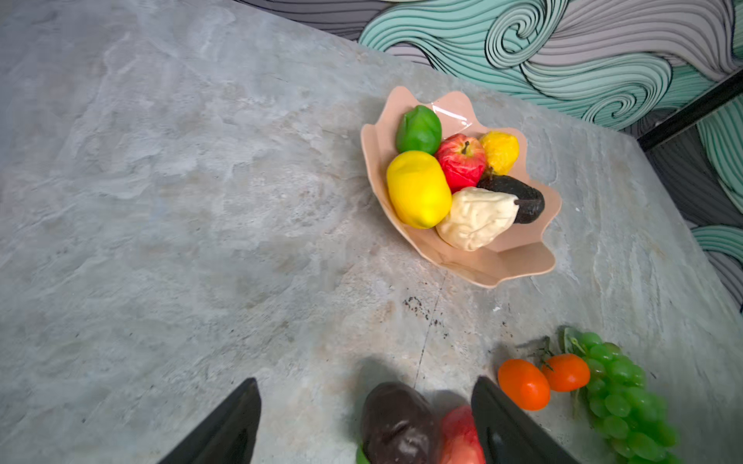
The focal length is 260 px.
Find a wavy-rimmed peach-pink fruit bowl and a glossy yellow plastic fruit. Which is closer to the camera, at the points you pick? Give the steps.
Wavy-rimmed peach-pink fruit bowl: pixel (517, 255), depth ≈ 29.4 cm
Glossy yellow plastic fruit: pixel (416, 179), depth ≈ 24.9 cm
Depths: 24.9 < 29.4
Closer: glossy yellow plastic fruit
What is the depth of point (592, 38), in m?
0.484
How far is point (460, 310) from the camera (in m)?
0.294
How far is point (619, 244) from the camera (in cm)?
43.7
